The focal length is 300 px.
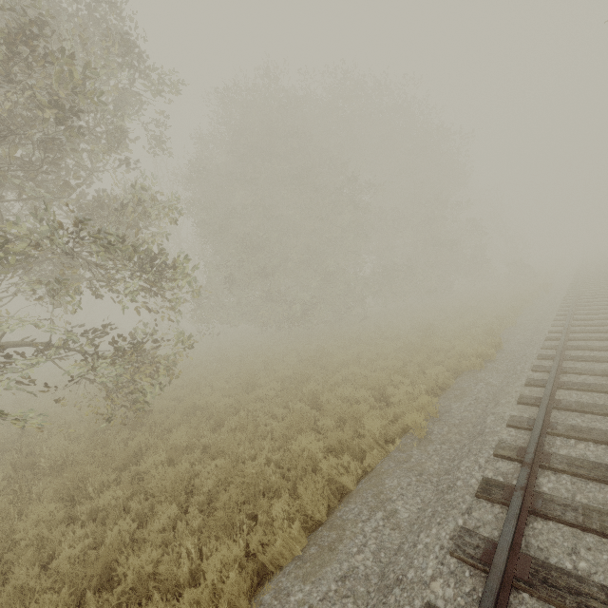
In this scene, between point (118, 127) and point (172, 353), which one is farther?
point (172, 353)

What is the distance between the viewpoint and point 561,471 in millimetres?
4066

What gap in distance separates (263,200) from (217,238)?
3485 mm

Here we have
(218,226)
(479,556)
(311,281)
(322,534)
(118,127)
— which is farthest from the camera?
(311,281)

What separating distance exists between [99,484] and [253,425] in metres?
3.38

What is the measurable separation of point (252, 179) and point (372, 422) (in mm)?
14210

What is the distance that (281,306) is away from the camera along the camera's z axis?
60.2ft

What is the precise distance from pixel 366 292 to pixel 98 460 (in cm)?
1777

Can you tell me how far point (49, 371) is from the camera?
22625 mm

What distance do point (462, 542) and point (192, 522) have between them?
3960mm

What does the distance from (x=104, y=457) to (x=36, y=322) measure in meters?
3.82

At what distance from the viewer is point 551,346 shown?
29.1 ft

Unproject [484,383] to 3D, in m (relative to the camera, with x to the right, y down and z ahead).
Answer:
(4.53, 1.99, 7.62)

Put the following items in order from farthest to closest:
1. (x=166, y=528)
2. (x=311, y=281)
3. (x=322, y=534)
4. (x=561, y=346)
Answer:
(x=311, y=281), (x=561, y=346), (x=166, y=528), (x=322, y=534)

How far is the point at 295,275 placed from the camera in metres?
17.9

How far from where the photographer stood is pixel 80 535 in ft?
16.9

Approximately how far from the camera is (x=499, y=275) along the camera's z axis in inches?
1238

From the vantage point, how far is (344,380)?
34.9ft

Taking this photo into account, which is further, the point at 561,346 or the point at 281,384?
the point at 281,384

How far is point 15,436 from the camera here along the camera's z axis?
370 inches

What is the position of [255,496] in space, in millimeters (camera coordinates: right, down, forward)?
(-891, 3503, 5535)

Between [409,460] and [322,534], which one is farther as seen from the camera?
[409,460]
